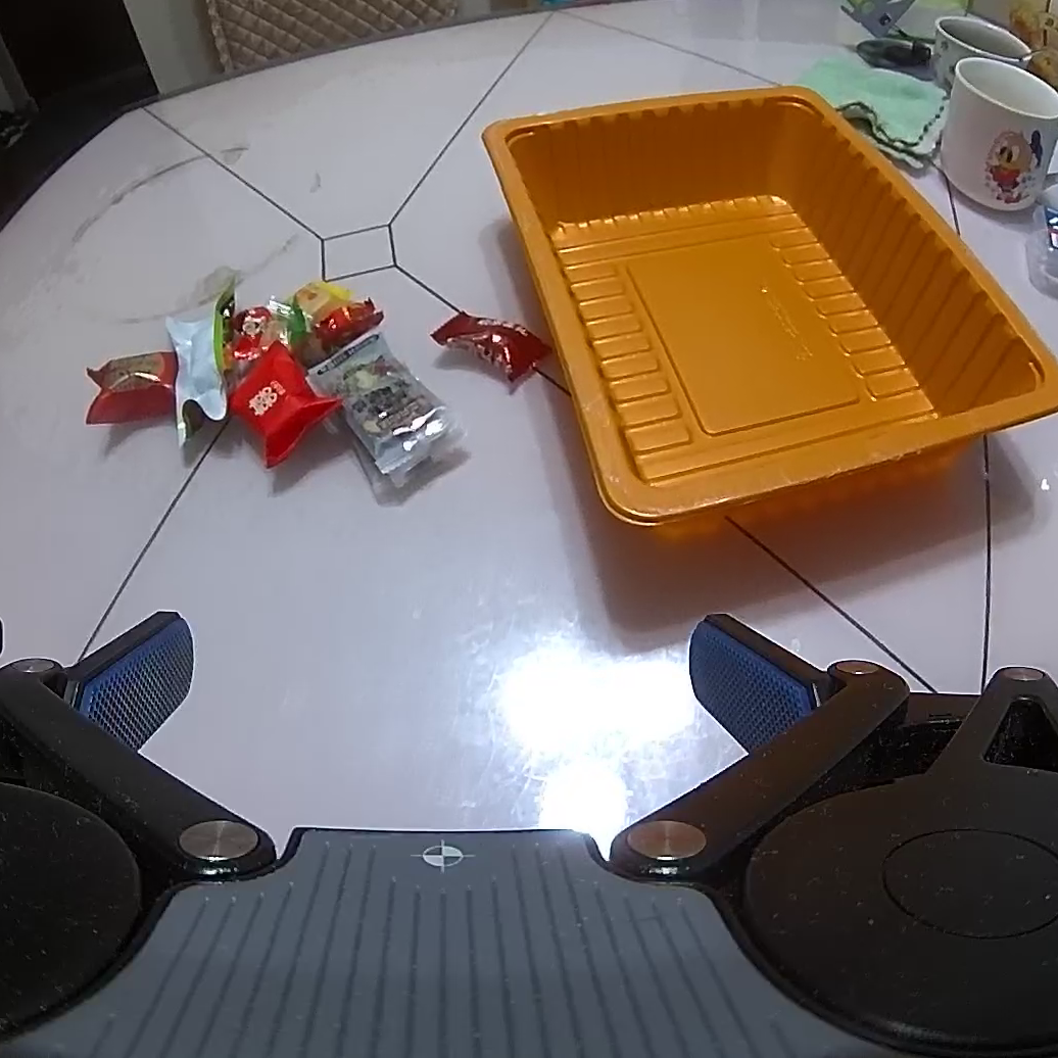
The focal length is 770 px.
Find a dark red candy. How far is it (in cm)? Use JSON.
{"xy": [514, 350], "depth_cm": 37.5}
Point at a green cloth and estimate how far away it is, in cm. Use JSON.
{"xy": [900, 110], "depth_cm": 45.0}
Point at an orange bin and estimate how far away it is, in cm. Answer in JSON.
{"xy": [769, 323], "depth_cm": 37.3}
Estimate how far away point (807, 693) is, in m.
0.091
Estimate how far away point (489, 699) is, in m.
0.282
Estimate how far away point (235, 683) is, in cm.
30.2
